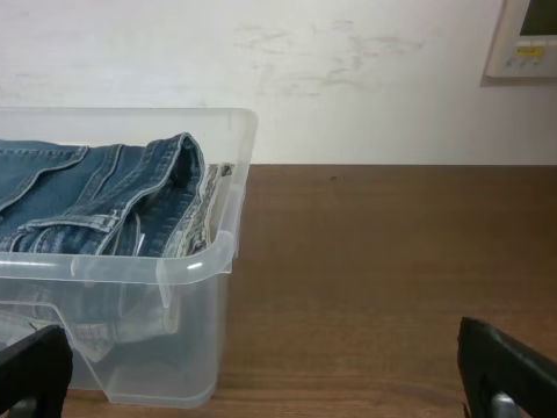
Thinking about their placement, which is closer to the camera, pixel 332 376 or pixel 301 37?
pixel 332 376

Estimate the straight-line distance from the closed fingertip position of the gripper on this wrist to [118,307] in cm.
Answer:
13.8

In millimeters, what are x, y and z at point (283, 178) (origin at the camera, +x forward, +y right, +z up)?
(583, 7, 47)

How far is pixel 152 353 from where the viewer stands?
231 millimetres

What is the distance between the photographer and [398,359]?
30.4 centimetres

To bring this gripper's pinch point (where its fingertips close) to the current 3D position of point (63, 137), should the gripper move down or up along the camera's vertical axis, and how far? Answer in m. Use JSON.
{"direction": "up", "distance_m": 0.116}

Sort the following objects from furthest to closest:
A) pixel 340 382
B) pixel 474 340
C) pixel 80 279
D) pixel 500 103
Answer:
pixel 500 103 > pixel 340 382 > pixel 80 279 > pixel 474 340

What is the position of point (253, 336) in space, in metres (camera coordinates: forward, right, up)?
(0.316, -0.022, -0.107)

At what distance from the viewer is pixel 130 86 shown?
0.560 m

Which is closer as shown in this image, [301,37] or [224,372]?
[224,372]

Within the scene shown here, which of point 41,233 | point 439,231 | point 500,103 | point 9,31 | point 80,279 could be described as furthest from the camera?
point 500,103

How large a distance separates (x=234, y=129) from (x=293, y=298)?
19.1cm

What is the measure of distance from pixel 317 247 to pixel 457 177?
0.307 m

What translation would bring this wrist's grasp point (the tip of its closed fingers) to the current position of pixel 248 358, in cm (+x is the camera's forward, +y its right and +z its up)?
(20.3, -1.6, -8.4)

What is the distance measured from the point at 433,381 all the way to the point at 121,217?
25.3 cm

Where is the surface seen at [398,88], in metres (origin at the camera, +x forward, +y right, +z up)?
(0.578, 0.178, 0.180)

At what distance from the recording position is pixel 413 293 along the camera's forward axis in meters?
0.373

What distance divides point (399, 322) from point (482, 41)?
0.433 metres

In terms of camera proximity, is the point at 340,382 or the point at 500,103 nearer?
the point at 340,382

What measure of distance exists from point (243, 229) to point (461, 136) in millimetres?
395

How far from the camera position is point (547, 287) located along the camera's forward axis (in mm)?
389

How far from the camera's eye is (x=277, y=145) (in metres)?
0.616

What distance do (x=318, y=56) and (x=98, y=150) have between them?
1.135 ft

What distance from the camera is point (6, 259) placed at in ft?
0.579

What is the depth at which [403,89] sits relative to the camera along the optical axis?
0.579 m

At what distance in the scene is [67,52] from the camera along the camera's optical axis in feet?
1.742

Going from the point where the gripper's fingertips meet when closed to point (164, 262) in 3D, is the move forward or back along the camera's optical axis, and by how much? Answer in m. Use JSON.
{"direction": "forward", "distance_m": 0.084}
